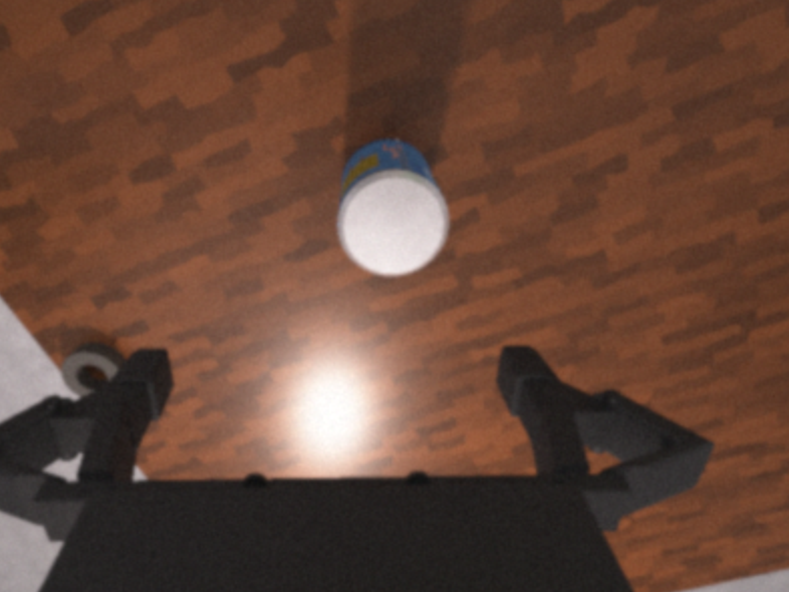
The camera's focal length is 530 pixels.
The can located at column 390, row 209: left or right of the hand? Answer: Right, I think.
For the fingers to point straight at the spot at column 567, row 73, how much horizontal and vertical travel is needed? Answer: The move is 17.8 cm to the right and 6.0 cm up.
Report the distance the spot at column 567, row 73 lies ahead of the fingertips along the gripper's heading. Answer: 30.0 cm in the pointing direction.
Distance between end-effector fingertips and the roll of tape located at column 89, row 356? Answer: About 42.7 cm straight-line.
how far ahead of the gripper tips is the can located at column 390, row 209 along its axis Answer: Around 19.6 cm to go.
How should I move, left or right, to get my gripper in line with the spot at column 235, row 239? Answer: Left, I think.
